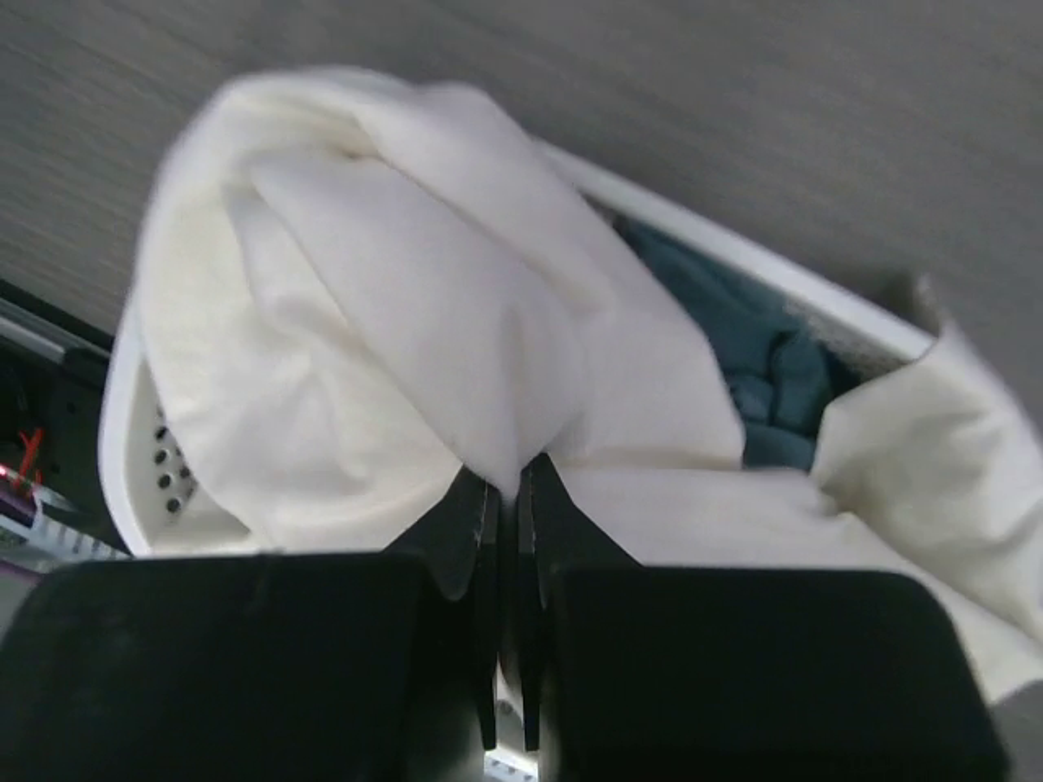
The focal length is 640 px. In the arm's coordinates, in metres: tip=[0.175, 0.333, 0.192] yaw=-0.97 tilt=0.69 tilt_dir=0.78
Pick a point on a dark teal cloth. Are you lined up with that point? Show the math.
Dark teal cloth: at (784, 378)
Where the gripper would land if it went straight down: (567, 359)
Error right in the image ≈ 0.089 m
Error up in the image ≈ 0.003 m
Image right, in the arm's axes = (cos(yaw), sin(yaw)) = (cos(-0.97), sin(-0.97)) = (0.565, -0.825)
Image up, in the arm's axes = (-sin(yaw), cos(yaw)) = (0.825, 0.565)
Move = error right · image right + error up · image up = 0.089 · (0.565, -0.825) + 0.003 · (0.825, 0.565) = (0.053, -0.072) m
New position = tip + move = (0.175, 0.333) + (0.053, -0.072) = (0.228, 0.261) m
Distance to move = √(0.053² + (-0.072)²) = 0.089 m
Lined up (within 0.02 m)? 0.089 ≥ 0.02, so no
